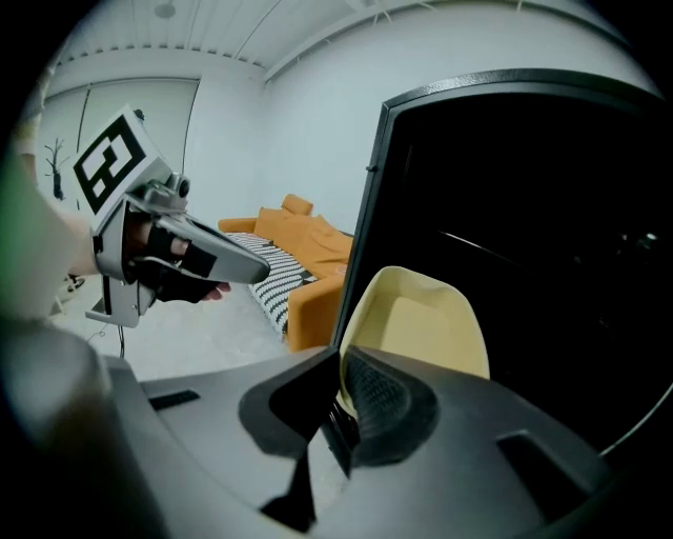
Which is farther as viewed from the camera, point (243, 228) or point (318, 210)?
point (243, 228)

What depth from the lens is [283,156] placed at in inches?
59.49

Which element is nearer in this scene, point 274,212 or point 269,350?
point 269,350

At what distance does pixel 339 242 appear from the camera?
0.977 metres

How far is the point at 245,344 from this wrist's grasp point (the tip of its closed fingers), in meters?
1.045

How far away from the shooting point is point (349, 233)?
1141 mm

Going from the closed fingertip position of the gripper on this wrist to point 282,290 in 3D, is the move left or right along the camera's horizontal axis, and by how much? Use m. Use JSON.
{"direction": "left", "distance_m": 0.315}

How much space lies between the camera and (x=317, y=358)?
94 mm

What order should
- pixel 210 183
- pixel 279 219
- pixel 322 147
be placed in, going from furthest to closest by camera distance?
pixel 210 183, pixel 279 219, pixel 322 147

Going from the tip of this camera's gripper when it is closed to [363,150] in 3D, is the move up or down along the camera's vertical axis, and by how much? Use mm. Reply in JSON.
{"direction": "up", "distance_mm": 849}

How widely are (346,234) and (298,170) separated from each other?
0.890 m

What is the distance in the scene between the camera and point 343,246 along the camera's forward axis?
37.42 inches

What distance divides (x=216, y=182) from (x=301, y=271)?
6.836ft

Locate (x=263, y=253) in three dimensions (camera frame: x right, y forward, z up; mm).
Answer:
(-628, 1213, 122)

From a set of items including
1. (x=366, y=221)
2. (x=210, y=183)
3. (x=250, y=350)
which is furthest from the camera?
(x=210, y=183)

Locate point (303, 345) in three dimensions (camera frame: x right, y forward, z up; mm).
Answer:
(-172, 682, -360)

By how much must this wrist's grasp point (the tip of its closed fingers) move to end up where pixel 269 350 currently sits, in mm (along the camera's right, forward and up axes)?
(-430, 762, -453)

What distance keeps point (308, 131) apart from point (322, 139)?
0.264 metres

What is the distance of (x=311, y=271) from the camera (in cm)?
103.0

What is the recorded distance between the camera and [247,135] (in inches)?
67.95

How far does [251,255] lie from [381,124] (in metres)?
0.234

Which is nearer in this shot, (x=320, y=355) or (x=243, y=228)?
(x=320, y=355)

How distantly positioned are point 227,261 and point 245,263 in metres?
0.016

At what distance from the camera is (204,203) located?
1777 millimetres

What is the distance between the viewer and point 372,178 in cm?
19.8

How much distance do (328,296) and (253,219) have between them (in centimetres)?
153.9

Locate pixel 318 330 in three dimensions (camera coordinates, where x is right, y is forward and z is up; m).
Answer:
(-0.104, 0.704, -0.288)
